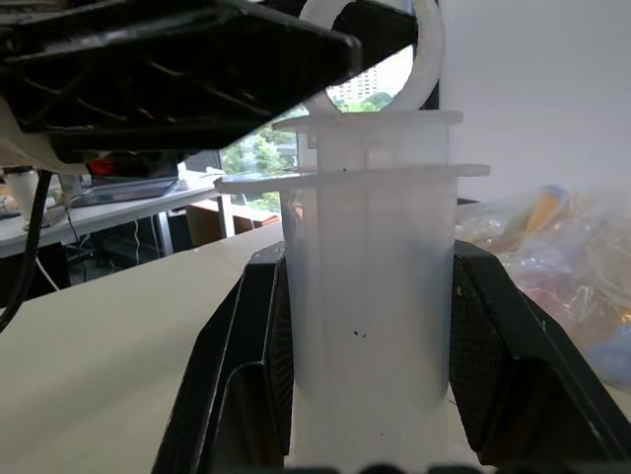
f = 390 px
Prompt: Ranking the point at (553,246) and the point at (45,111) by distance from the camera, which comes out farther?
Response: The point at (553,246).

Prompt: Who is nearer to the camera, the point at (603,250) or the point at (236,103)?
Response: The point at (236,103).

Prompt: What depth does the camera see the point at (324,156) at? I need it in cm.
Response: ~7.1cm.

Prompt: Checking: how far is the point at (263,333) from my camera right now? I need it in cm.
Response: ~6.5cm.

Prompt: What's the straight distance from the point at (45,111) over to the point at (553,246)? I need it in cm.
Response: ~42.0cm.

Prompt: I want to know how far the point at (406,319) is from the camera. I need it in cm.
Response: ~7.4cm.

